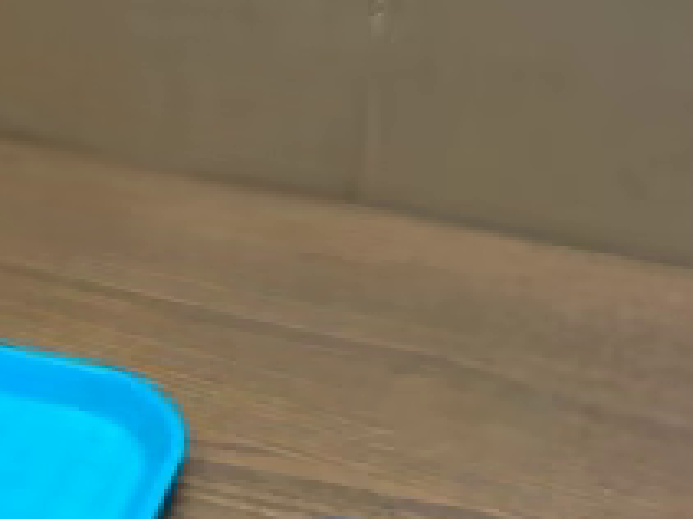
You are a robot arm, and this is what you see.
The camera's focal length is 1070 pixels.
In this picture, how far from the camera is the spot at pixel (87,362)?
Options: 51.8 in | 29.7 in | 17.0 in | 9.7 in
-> 17.0 in
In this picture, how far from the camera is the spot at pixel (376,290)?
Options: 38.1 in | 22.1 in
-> 22.1 in
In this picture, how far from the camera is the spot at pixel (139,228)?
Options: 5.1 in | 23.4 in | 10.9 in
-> 23.4 in
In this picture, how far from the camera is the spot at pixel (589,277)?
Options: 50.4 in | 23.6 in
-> 23.6 in
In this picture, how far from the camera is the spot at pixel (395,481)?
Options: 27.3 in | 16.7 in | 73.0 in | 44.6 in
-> 16.7 in
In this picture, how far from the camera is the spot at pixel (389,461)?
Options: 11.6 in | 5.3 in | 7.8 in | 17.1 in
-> 17.1 in
